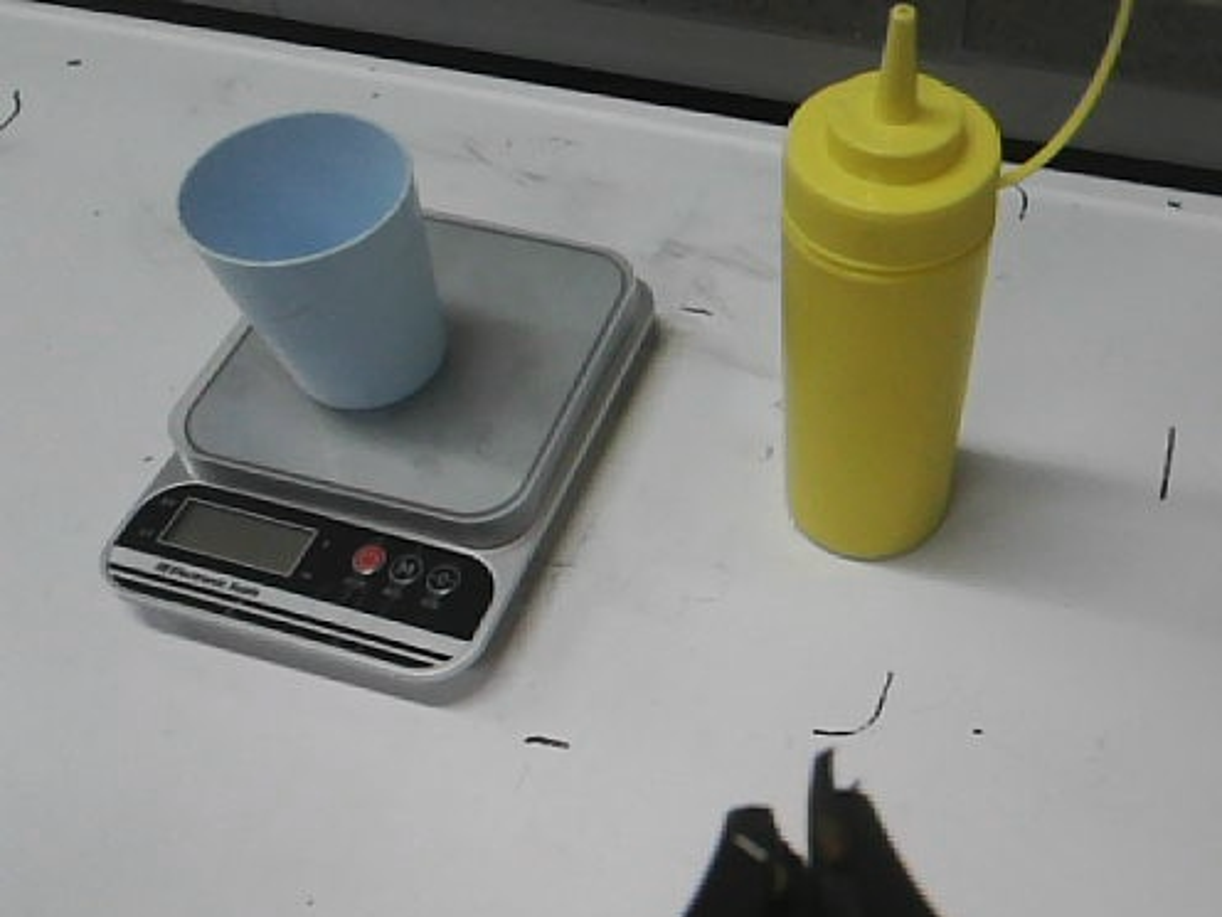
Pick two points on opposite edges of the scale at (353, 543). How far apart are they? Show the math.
Physical size ≈ 15.0 cm
Edges: (216, 355), (553, 523)
Apparent size = √((553 - 216)² + (523 - 355)²) = 377 px
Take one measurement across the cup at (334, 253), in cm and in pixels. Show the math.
Physical size ≈ 6.8 cm
Edges: (247, 314), (418, 197)
Apparent size = √((418 - 247)² + (314 - 197)²) = 207 px
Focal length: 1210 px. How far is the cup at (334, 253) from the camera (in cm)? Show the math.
Depth = focal length · physical size / apparent size = 1210 · 6.8 / 207 = 39.7 cm
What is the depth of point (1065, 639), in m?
0.438
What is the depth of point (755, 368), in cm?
51.3
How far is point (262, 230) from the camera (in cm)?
42.1
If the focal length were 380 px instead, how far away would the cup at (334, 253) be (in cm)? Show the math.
Depth = focal length · physical size / apparent size = 380 · 6.8 / 207 = 12.5 cm
